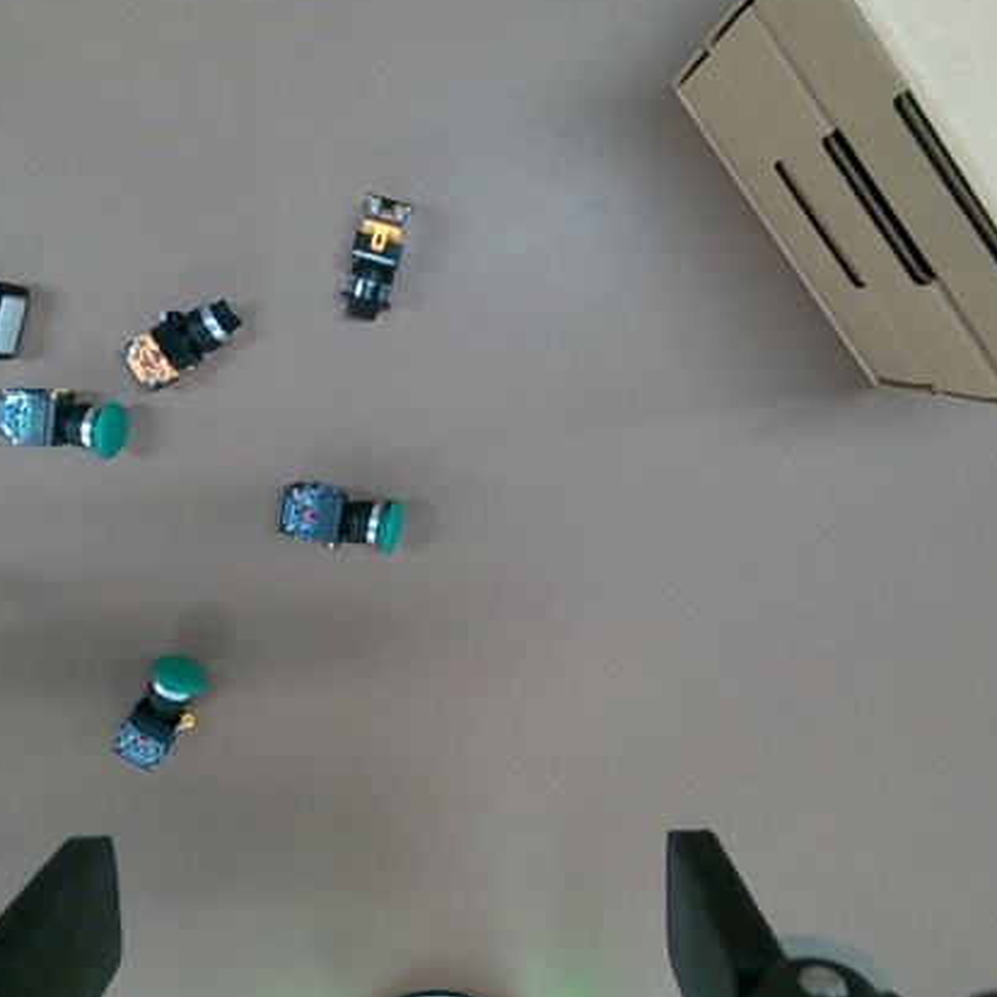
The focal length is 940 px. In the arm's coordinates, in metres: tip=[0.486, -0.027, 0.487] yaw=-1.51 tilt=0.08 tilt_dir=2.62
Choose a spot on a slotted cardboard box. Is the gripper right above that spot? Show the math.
Slotted cardboard box: pixel (966, 119)
Going straight down, the gripper lands at: (463, 465)
Gap right in the image ~ 0.204 m
Gap up in the image ~ 0.170 m
Image right, in the arm's axes = (cos(yaw), sin(yaw)) = (cos(-1.51), sin(-1.51)) = (0.061, -0.998)
Image up, in the arm's axes = (-sin(yaw), cos(yaw)) = (0.998, 0.061)
Move = gap right * image right + gap up * image up = 0.204 * (0.061, -0.998) + 0.170 * (0.998, 0.061) = (0.182, -0.193) m
Goal = tip + move = (0.486, -0.027) + (0.182, -0.193) = (0.668, -0.220) m
Distance to move = sqrt(0.182**2 + (-0.193)**2) = 0.265 m
Lined up (within 0.02 m)? 0.265 >= 0.02, so no
